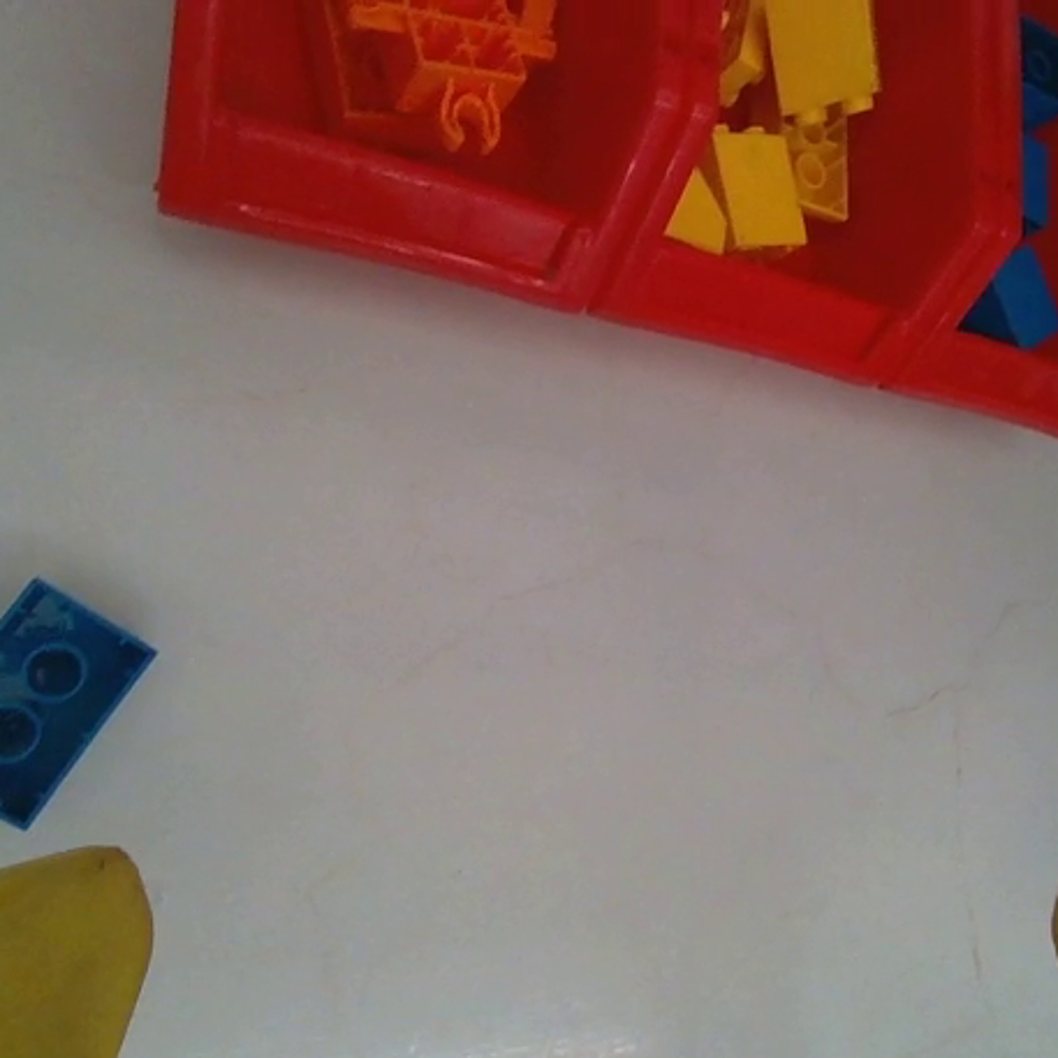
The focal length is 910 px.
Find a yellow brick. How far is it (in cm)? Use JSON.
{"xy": [823, 40], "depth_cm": 29.6}
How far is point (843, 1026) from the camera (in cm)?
33.0
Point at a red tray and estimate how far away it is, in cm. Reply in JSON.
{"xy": [554, 221], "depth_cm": 25.2}
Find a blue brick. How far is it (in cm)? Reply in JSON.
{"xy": [1042, 47], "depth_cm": 37.8}
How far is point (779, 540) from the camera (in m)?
0.337
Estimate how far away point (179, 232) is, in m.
0.248
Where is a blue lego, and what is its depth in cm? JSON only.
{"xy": [52, 672], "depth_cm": 20.7}
